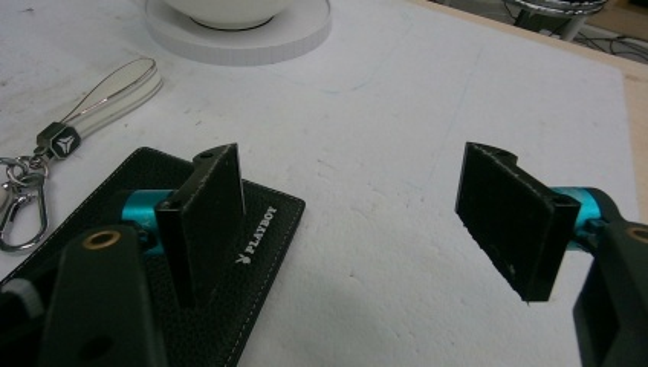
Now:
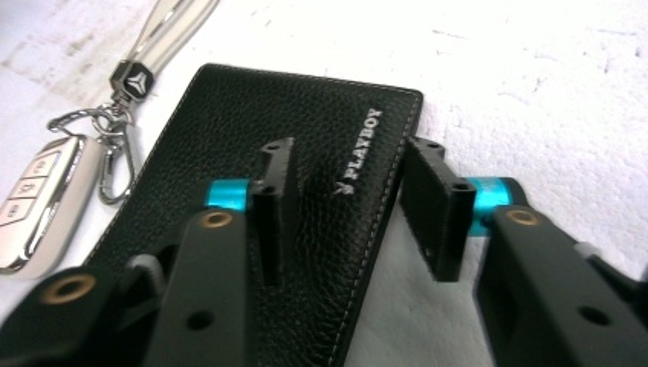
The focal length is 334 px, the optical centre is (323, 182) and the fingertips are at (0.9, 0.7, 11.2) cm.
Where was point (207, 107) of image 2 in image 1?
[139, 182]
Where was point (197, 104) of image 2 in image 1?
[131, 177]
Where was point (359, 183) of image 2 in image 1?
[255, 257]
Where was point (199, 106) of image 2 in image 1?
[132, 179]
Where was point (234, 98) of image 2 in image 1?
[165, 179]
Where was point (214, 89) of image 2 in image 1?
[149, 168]
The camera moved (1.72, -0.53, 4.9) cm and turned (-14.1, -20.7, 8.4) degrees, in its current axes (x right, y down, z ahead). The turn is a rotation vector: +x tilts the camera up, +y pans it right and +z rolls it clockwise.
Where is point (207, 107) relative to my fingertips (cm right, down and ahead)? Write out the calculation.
Match in image 1: (139, 182)
Lens distortion: small
With the camera's turn undone = (139, 182) rotated by (14.1, 20.7, -8.4) degrees = (269, 119)
Shift in x = 269 - 207 = 62 px
Pixels from centre = 269 - 323 = -54 px
Depth = (focal length * move right - pixels from centre * move ahead) / shift = (334 * 1.72 - (-54) * 4.9) / 62 = (574.48 - (-264.6)) / 62 = 839.08 / 62 = 13.5 cm
Right of the camera = (x - centre x) * depth / focal length = (207 - 323) * 13.5 / 334 = -4.7 cm
Down from the camera = (y - centre y) * depth / focal length = (107 - 182) * 13.5 / 334 = -3.0 cm
From the fingertips = (right, down, depth) - fingertips = (-4.7, -3.0, 13.5) - (0.9, 0.7, 11.2) = (-5.6, -3.7, 2.3) cm
Would the fingertips close on that exact spot? no
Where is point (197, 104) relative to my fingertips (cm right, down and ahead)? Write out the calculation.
Match in image 1: (131, 177)
Lens distortion: small
With the camera's turn undone = (131, 177) rotated by (14.1, 20.7, -8.4) degrees = (262, 116)
Shift in x = 262 - 197 = 65 px
Pixels from centre = 262 - 323 = -61 px
Depth = (focal length * move right - pixels from centre * move ahead) / shift = (334 * 1.72 - (-61) * 4.9) / 65 = (574.48 - (-298.9)) / 65 = 873.38 / 65 = 13.4 cm
Right of the camera = (x - centre x) * depth / focal length = (197 - 323) * 13.4 / 334 = -5.1 cm
Down from the camera = (y - centre y) * depth / focal length = (104 - 182) * 13.4 / 334 = -3.1 cm
From the fingertips = (right, down, depth) - fingertips = (-5.1, -3.1, 13.4) - (0.9, 0.7, 11.2) = (-6.0, -3.8, 2.2) cm
Would the fingertips close on that exact spot? no
